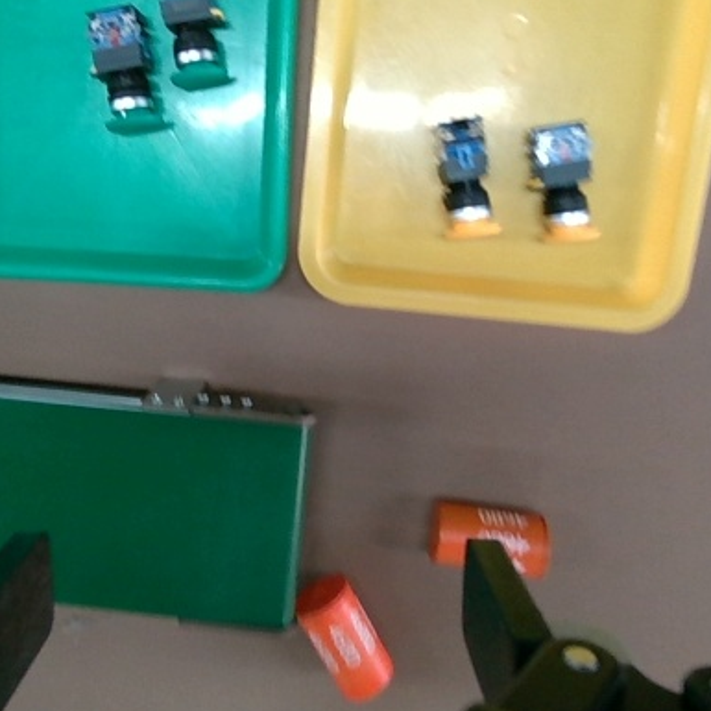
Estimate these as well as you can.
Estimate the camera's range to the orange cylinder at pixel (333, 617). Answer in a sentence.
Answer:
The orange cylinder at pixel (333, 617) lies at roughly 524 millimeters from the camera.
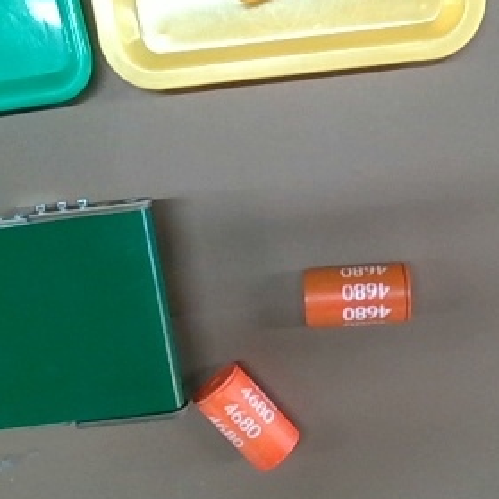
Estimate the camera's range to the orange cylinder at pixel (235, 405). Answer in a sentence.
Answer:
The orange cylinder at pixel (235, 405) lies at roughly 541 millimeters from the camera.
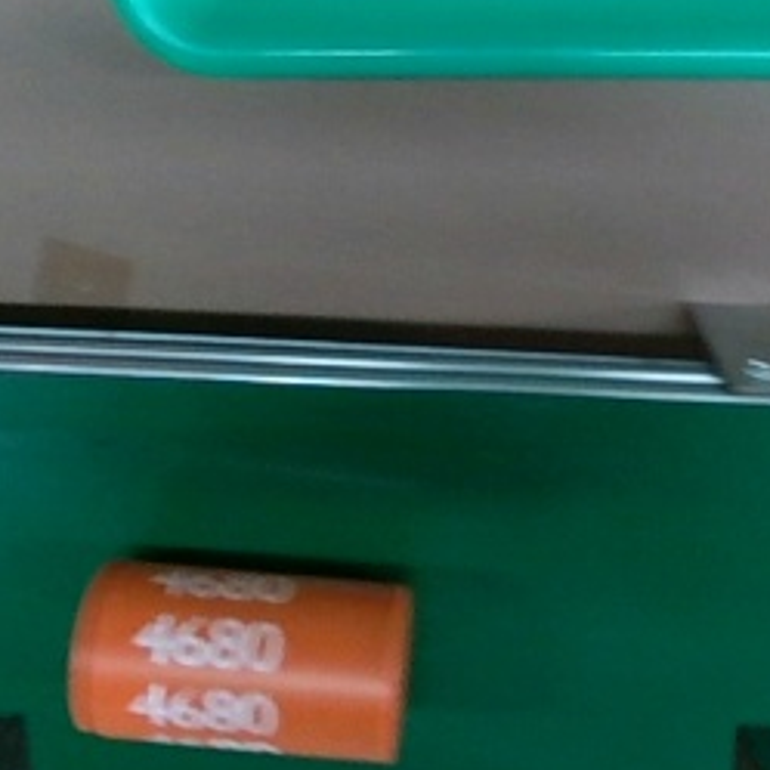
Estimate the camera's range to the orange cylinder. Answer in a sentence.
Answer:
The orange cylinder lies at roughly 306 millimeters from the camera.
